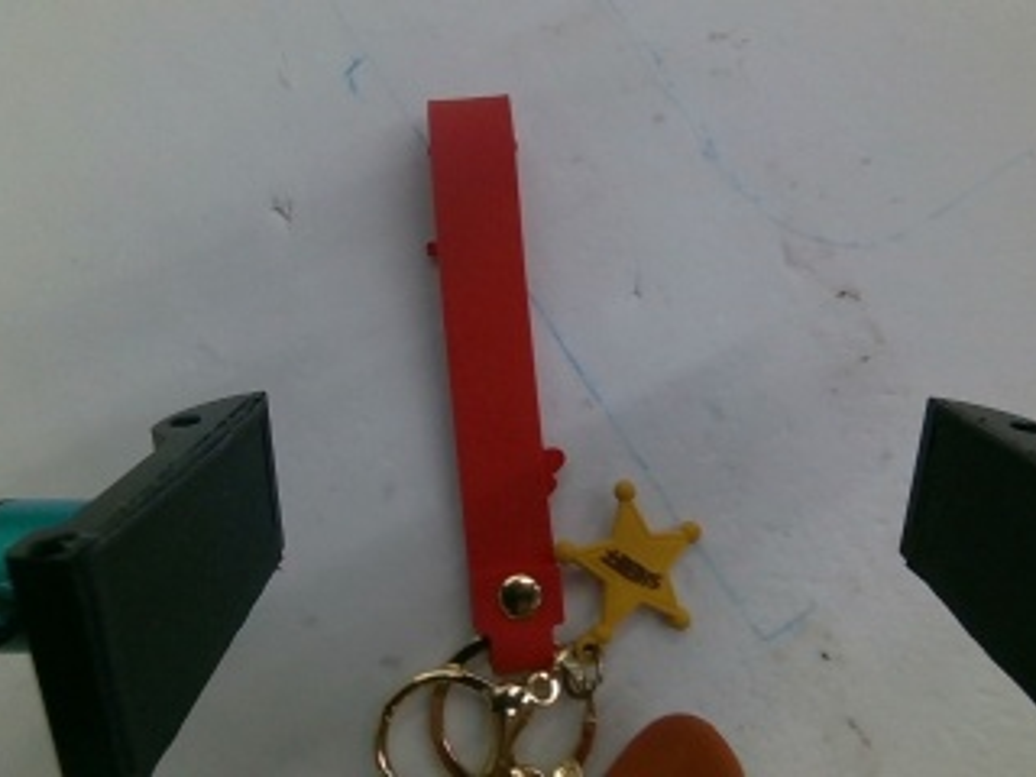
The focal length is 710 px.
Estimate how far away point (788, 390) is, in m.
0.148
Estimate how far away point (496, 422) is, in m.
0.131
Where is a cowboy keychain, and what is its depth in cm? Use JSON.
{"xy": [548, 671], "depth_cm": 12.7}
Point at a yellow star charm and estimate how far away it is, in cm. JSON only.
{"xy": [629, 561], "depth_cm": 13.2}
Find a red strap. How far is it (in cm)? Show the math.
Location: (509, 464)
Endpoints: (472, 101), (531, 667)
Size in the image = √((531 - 472)² + (667 - 101)²) = 569 px
Actual size ≈ 10.6 cm
Distance = focal length · actual size / size in the image = 710 · 10.6 / 569 = 13.2 cm
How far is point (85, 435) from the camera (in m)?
0.129
